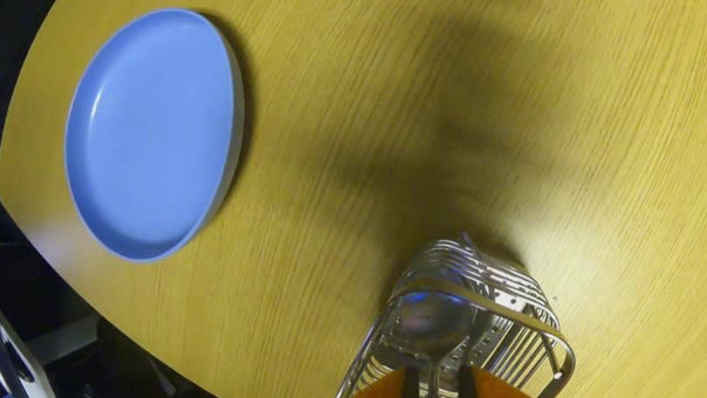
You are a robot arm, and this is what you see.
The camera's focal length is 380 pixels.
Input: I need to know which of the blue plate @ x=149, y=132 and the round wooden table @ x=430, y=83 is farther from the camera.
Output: the blue plate
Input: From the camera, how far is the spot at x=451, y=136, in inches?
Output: approximately 8.2in
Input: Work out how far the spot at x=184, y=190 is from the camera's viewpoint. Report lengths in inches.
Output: approximately 10.4in
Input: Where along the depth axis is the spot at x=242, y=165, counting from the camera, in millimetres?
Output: approximately 254mm
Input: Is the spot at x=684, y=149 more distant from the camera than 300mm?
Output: no
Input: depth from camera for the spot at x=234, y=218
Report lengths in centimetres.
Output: approximately 26.1cm
